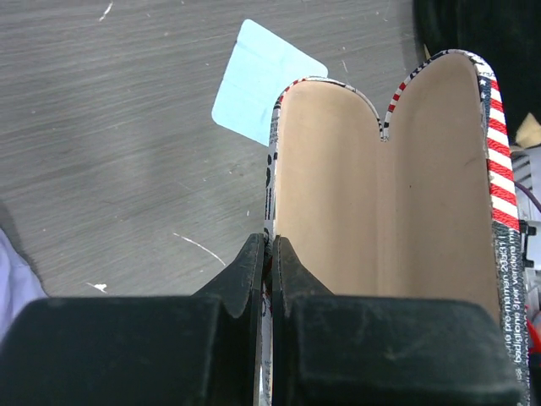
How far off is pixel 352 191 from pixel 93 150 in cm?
29.2

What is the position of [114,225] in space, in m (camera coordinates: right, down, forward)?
(-0.172, 0.023, 0.363)

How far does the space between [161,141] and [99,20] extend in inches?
5.32

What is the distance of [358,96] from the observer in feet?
0.563

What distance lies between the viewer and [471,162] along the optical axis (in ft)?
0.394

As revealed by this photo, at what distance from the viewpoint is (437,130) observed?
0.461 ft

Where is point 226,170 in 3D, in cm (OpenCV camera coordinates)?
(-5.5, -4.2, 41.5)

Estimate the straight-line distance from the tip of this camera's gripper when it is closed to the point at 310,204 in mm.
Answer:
32

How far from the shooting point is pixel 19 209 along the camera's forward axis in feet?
1.060

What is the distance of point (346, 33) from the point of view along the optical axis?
477mm

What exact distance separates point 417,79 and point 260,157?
0.295m

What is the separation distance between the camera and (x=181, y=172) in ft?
1.281

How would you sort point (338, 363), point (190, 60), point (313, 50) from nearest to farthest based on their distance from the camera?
1. point (338, 363)
2. point (190, 60)
3. point (313, 50)

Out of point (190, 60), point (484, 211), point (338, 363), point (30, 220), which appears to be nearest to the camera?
point (338, 363)

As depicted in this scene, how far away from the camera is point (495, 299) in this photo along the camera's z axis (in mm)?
106

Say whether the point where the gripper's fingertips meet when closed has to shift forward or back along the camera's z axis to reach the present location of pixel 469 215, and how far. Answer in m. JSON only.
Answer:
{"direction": "back", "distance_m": 0.029}

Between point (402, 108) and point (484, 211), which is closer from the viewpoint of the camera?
point (484, 211)

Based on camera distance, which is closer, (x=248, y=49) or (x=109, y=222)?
(x=109, y=222)

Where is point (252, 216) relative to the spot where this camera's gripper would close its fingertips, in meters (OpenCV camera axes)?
(-0.022, -0.002, 0.287)

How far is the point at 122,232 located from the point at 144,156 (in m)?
0.089

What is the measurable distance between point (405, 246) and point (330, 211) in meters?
0.040

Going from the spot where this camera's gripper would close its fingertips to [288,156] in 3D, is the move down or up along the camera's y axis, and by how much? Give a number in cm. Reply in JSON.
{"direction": "up", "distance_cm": 3.9}

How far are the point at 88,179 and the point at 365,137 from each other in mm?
297

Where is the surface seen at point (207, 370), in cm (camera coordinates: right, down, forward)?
(-0.7, 1.8, 3.5)

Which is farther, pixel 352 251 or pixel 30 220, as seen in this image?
pixel 30 220

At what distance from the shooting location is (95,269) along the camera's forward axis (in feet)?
1.177

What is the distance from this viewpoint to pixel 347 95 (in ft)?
0.556
